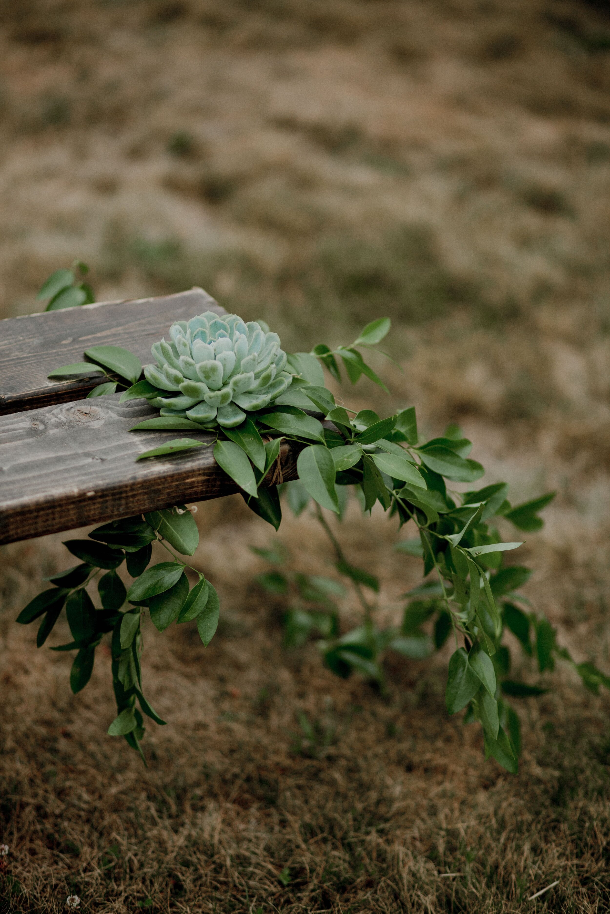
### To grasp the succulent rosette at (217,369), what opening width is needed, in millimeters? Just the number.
114

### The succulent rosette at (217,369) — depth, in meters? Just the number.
0.674

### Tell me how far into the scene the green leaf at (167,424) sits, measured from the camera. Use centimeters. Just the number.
68.5

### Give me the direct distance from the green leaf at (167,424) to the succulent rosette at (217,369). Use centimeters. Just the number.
6.0

